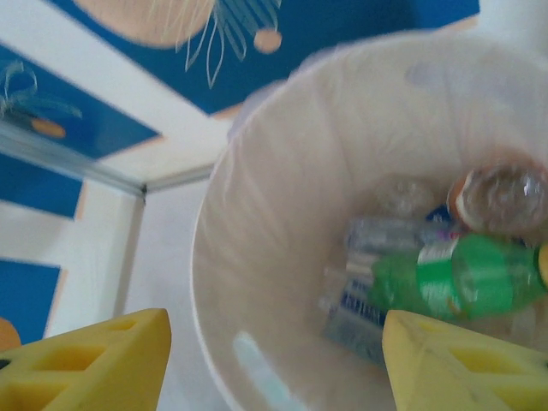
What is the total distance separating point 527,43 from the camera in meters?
0.40

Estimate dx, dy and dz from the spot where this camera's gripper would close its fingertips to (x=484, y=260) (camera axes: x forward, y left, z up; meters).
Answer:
(0.124, -0.137, -0.002)

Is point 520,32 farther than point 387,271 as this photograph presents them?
Yes

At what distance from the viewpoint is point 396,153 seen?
346 mm

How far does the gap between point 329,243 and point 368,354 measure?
0.439ft

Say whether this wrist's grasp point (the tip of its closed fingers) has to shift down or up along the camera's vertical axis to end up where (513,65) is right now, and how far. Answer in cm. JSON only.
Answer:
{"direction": "up", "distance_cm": 11.0}

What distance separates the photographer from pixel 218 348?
0.770 feet

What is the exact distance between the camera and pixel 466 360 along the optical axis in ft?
0.23

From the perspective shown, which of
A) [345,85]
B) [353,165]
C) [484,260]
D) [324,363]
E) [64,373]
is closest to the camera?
[64,373]

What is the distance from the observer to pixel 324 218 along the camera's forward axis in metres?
0.39

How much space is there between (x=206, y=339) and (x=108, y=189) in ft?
2.41

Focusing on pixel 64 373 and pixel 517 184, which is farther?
pixel 517 184

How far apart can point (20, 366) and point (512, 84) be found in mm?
248

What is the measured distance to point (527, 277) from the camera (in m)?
0.20

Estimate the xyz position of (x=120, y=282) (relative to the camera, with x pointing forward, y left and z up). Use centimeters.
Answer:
(81.5, 37.0, -18.6)

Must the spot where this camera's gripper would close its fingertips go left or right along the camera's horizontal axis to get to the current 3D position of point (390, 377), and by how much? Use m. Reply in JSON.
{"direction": "right", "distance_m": 0.031}

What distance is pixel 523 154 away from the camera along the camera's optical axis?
23.3cm

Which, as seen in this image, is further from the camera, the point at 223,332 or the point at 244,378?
the point at 223,332

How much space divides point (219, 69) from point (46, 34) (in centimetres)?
22.6

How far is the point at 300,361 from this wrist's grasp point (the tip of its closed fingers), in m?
0.22

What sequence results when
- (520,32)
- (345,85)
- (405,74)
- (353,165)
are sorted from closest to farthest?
(405,74) < (345,85) < (353,165) < (520,32)

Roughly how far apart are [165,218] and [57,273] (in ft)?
0.84

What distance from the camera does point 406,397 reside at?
8.0 cm

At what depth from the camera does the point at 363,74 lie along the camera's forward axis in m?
0.26

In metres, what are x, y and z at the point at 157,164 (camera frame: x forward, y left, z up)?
(0.786, 0.268, 0.095)

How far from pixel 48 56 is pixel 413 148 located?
0.50 metres

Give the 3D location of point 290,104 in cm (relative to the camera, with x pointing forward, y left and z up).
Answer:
(27.5, -1.5, 8.2)
